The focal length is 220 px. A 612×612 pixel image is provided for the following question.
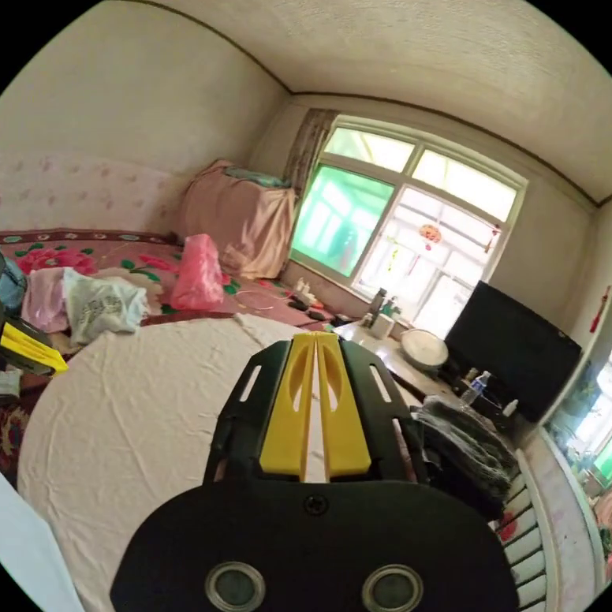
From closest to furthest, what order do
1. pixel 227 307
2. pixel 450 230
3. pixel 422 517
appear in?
pixel 422 517, pixel 227 307, pixel 450 230

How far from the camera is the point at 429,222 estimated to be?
1.589 m

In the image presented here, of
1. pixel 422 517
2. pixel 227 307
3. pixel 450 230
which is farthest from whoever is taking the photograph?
pixel 450 230

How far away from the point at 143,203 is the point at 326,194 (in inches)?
63.61

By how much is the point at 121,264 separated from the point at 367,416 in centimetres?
146.5

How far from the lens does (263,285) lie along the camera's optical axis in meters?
1.696

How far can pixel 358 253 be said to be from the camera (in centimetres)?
182.5

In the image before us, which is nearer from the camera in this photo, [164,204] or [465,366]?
[465,366]

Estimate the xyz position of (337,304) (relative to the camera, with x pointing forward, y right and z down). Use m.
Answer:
(1.725, 0.250, -0.013)

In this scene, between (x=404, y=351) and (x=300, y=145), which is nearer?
(x=404, y=351)

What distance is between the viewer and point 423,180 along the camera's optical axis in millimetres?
1568

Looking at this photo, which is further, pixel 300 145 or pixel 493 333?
pixel 300 145

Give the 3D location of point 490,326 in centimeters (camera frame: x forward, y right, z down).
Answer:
(111.7, 117.7, 9.3)

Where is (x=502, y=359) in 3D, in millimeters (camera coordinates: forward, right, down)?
(1016, 1227, 286)

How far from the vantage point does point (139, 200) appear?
1.477 metres

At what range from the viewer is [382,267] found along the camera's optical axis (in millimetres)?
1792

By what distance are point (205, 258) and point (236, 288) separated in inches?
20.73

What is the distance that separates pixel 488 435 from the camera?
42.3cm

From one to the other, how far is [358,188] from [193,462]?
2.104 meters

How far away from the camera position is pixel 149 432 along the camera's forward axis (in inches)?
11.77

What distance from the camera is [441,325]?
1573 millimetres

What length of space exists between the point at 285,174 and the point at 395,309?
5.139 feet

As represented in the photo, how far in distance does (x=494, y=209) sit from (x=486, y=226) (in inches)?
6.76
